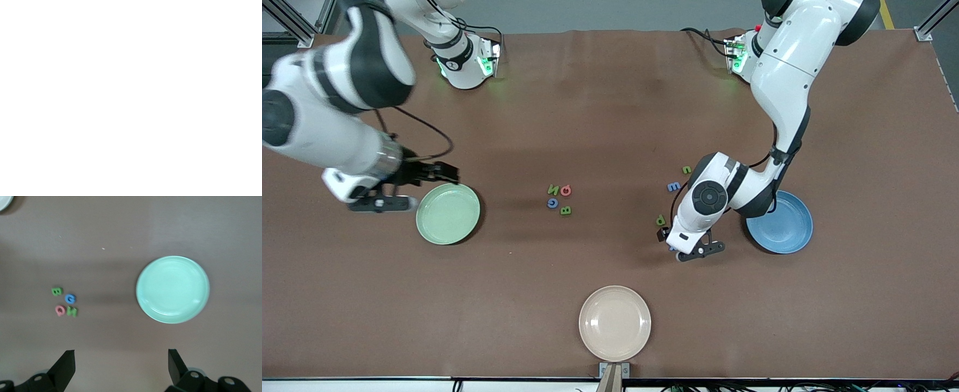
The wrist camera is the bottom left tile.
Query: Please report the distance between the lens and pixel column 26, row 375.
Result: Close to 640 mm.
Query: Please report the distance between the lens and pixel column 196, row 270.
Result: Close to 435 mm.
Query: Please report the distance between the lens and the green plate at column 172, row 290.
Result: Close to 465 mm.
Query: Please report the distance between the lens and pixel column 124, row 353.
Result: Close to 553 mm.
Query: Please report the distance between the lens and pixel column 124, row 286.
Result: Close to 483 mm.
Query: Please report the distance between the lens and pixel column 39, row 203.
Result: Close to 444 mm.
